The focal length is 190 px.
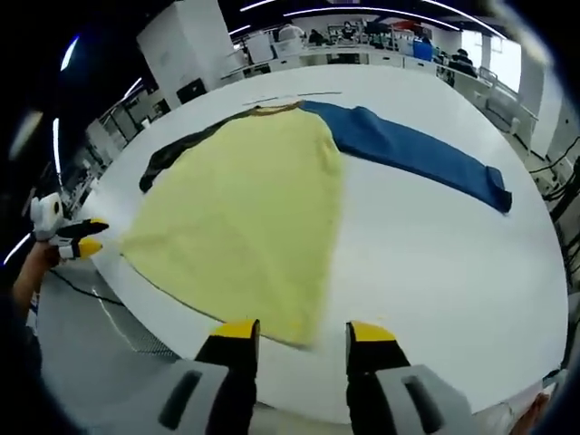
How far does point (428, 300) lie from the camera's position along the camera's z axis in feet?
0.388

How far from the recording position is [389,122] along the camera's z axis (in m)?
0.245

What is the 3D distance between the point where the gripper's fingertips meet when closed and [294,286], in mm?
27

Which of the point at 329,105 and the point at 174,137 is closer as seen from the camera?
the point at 329,105

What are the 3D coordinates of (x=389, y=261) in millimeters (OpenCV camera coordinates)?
(74, 24, 143)

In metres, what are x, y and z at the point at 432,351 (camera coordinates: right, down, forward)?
(0.102, 0.090, 0.097)

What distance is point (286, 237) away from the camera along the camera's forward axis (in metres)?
0.172

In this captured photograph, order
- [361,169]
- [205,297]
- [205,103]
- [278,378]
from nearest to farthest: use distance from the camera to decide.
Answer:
1. [278,378]
2. [205,297]
3. [361,169]
4. [205,103]

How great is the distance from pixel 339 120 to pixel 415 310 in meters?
0.288

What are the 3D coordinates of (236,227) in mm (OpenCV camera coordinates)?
(-64, -5, 192)

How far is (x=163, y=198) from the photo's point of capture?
0.881 feet

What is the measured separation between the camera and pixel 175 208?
0.240m

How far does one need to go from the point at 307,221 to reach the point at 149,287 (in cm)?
21.6

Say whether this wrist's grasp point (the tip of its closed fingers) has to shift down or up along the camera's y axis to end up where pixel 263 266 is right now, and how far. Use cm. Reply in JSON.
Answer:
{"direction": "up", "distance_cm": 2.5}

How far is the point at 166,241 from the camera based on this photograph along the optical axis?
0.212 metres

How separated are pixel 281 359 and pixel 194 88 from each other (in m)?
2.965

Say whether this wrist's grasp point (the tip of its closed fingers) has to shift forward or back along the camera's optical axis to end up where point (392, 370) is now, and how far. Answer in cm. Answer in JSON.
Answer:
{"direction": "back", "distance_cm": 7.5}

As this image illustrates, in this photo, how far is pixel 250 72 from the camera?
2175 mm

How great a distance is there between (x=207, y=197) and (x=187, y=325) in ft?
0.532

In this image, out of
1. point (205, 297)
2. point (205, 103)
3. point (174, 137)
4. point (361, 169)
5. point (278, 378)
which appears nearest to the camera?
point (278, 378)

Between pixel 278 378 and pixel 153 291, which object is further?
pixel 153 291

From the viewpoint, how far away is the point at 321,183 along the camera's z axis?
0.195 m

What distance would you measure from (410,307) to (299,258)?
100 millimetres

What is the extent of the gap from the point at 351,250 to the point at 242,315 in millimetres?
107

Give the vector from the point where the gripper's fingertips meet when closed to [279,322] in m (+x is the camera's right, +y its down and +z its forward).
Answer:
(-0.026, 0.014, 0.009)

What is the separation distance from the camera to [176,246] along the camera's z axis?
0.203 metres
